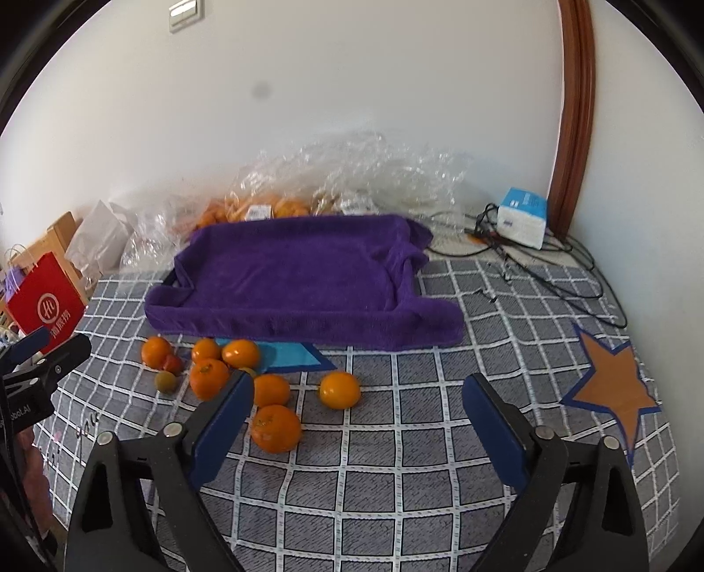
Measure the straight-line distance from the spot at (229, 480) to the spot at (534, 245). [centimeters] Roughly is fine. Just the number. 52
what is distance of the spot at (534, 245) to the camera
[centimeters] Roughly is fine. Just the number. 39
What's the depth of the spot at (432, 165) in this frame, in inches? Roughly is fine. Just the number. 16
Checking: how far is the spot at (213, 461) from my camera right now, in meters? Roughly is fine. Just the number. 0.07
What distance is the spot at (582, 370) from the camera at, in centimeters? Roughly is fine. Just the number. 21
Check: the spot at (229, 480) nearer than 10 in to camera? yes
